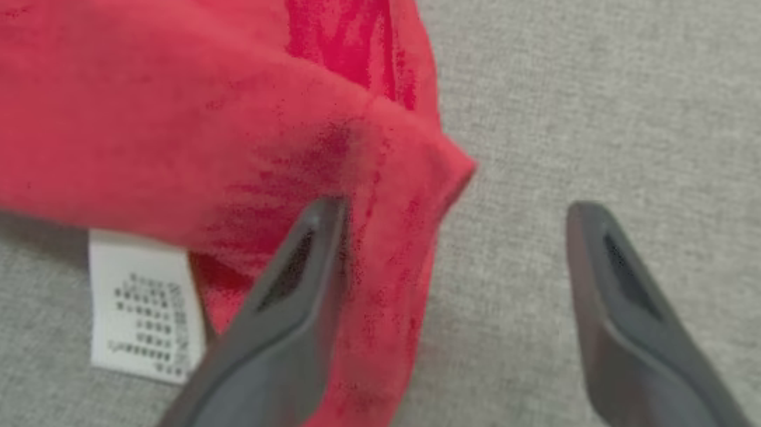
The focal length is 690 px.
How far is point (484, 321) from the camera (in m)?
0.140
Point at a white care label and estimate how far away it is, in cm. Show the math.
Position in the image: (140, 275)
Endpoints: (94, 307), (199, 307)
Size in the image = 199 − 94 = 105 px
Physical size ≈ 2.1 cm
Depth = focal length × physical size ÷ size in the image = 690 × 2.1 ÷ 105 = 13.8 cm
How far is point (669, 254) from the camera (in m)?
0.151
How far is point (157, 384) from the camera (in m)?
0.130
